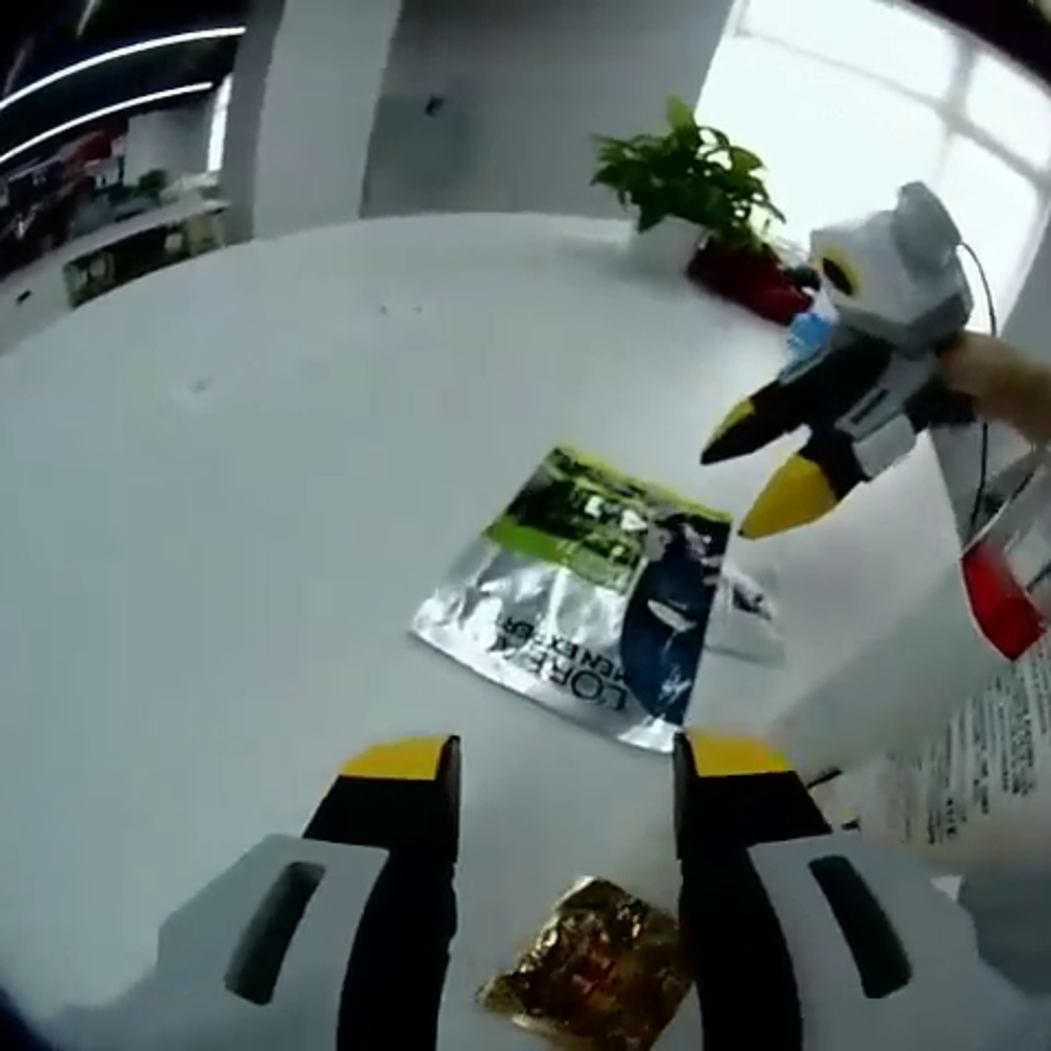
With depth measured from the camera, does `depth(the foil pouch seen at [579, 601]) < depth(the potted plant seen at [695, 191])` hold? Format: JSON
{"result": "yes"}
Measuring in pixels up from the bottom edge of the photo, is the potted plant at a greater height than the foil pouch? Format: JSON
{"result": "yes"}
Moving at the same steady speed straight from the camera, which could the gripper reach last, the potted plant or the foil pouch? Format: JSON
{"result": "the potted plant"}
If a horizontal line sweeps up the photo from its bottom edge, which would it touch first, the potted plant or the foil pouch? Format: JSON
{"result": "the foil pouch"}
